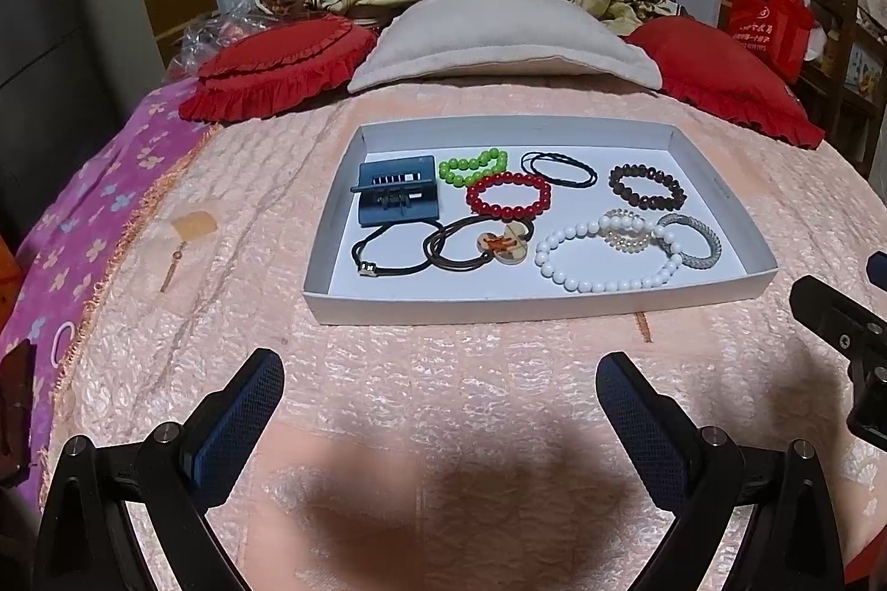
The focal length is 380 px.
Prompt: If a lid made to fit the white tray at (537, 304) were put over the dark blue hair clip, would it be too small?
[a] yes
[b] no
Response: b

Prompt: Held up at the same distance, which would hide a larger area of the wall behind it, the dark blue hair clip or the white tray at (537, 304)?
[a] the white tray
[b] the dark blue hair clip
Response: a

